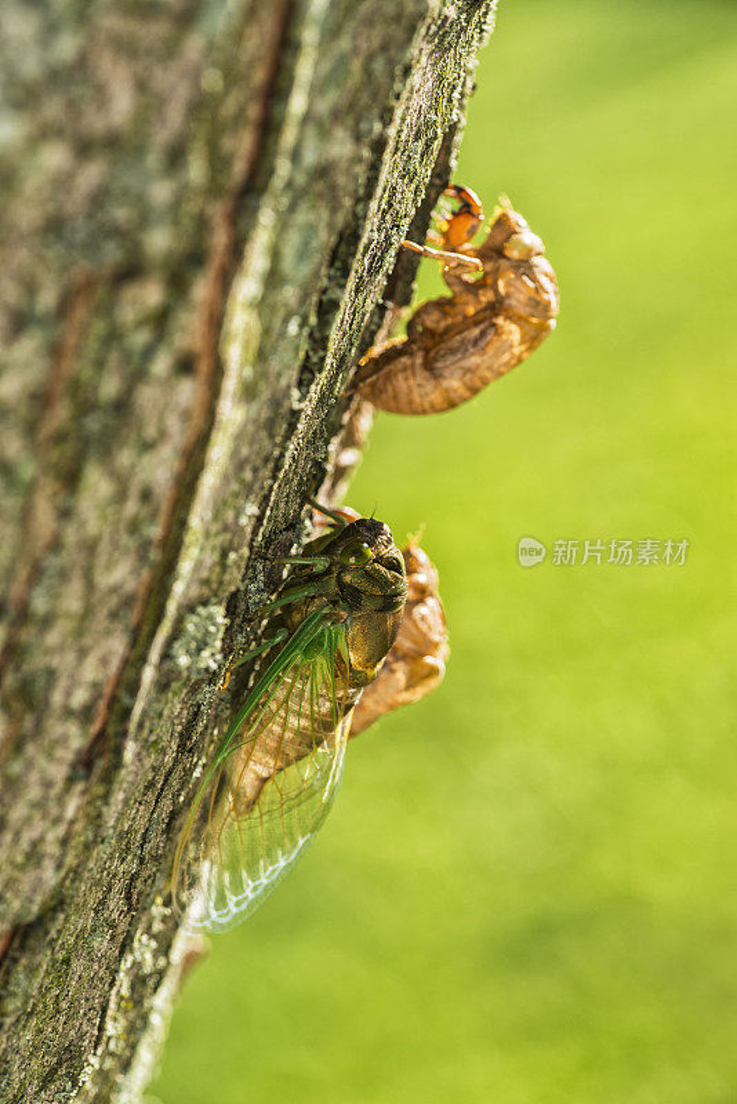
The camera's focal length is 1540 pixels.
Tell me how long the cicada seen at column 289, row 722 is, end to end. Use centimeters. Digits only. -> 4.6
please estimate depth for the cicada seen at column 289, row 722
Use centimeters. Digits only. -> 16.0
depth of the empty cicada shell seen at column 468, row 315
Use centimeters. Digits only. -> 19.5
